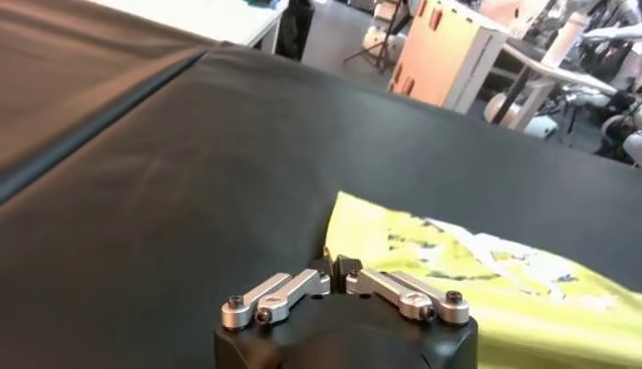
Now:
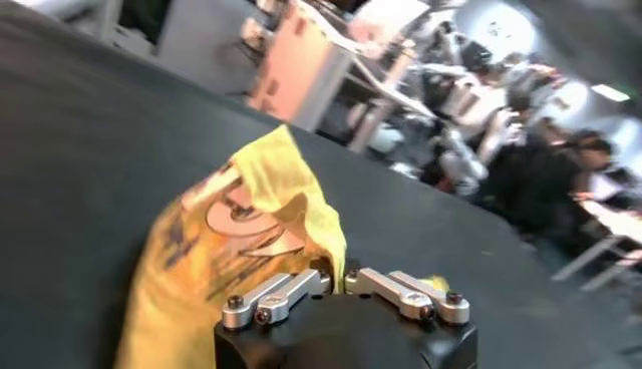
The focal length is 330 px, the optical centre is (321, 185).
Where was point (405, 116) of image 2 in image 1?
[564, 98]
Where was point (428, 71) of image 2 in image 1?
[593, 39]
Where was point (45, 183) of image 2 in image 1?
[291, 175]
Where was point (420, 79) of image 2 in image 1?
[580, 51]
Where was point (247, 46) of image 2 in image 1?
[370, 55]
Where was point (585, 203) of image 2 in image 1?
out of view
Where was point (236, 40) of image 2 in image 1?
[358, 51]
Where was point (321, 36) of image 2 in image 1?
[466, 23]
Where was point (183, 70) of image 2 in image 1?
hidden
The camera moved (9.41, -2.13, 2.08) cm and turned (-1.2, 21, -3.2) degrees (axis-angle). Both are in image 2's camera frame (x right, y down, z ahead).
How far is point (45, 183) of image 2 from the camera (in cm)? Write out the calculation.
In image 1: (291, 175)
Lens distortion: small
Corrected for the turn = (291, 175) rotated by (1.2, -21, 3.2) degrees = (160, 161)
Parallax in x = 160 - 45 = 115 px
Pixels from centre = 160 - 321 = -161 px
Depth = (focal length * move right - pixels from centre * move ahead) / parallax = (330 * 9.41 - (-161) * 2.08) / 115 = (3105.3 - (-334.88)) / 115 = 3440.18 / 115 = 29.9 cm
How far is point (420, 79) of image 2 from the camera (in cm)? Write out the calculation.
In image 1: (580, 51)
Lens distortion: small
Corrected for the turn = (580, 51) rotated by (1.2, -21, 3.2) degrees = (429, 77)
Parallax in x = 429 - 420 = 9 px, too small to triangulate
Depth by eye ≈ 292.4 cm
